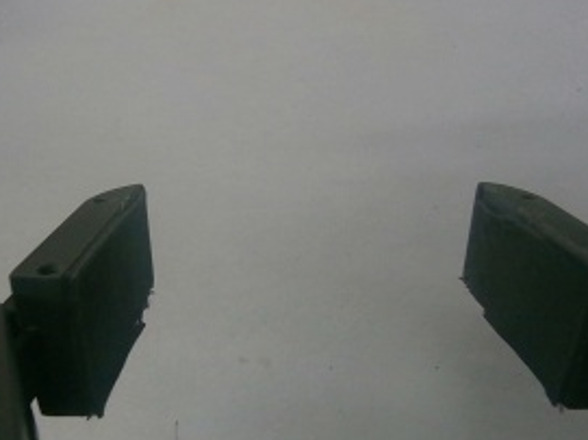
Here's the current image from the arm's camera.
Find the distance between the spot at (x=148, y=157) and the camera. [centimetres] ~22.2 centimetres
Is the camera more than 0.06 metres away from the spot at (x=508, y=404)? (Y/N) Y
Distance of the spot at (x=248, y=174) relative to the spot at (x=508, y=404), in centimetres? ~12.2 centimetres
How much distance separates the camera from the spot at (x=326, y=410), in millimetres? ~135 millimetres
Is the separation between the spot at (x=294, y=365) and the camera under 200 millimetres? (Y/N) Y
